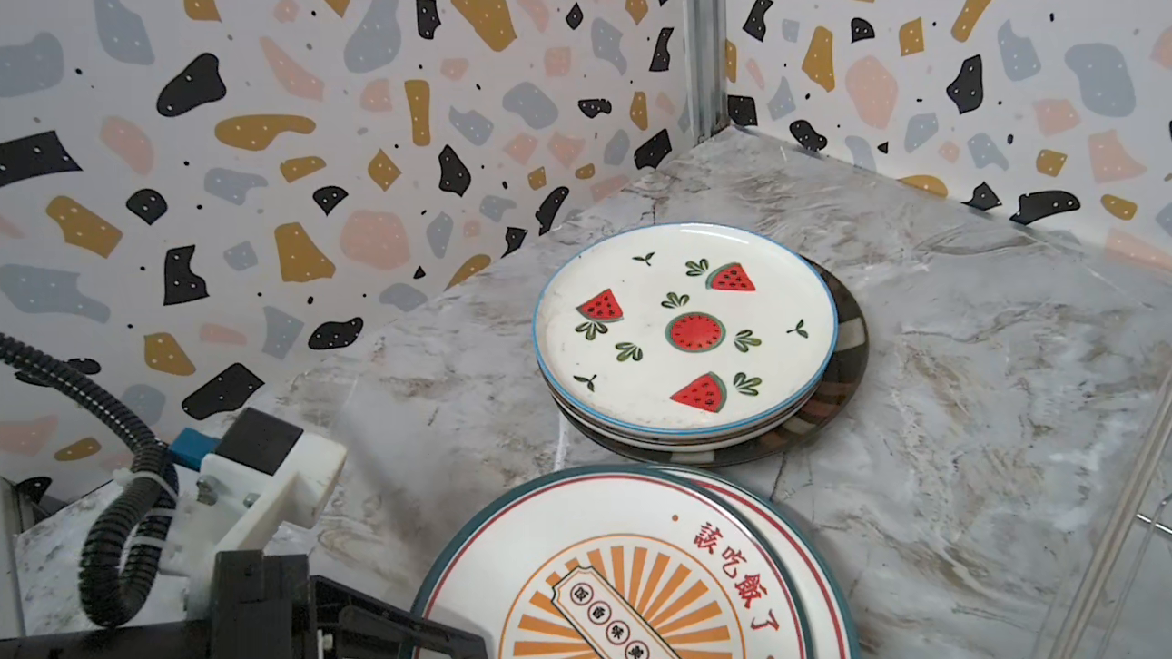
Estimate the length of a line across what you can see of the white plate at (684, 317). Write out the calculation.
Real span ≈ 20.4 cm
Opposite edges: (534, 330), (836, 330)
Apparent span = 836 - 534 = 302 px
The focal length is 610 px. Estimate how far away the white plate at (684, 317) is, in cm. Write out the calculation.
Distance = focal length · real span / apparent span = 610 · 20.4 / 302 = 41.2 cm
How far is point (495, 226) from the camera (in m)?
0.631
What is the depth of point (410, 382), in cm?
46.5
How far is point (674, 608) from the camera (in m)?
0.292
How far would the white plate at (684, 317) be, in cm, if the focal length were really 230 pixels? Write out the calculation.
Distance = focal length · real span / apparent span = 230 · 20.4 / 302 = 15.5 cm
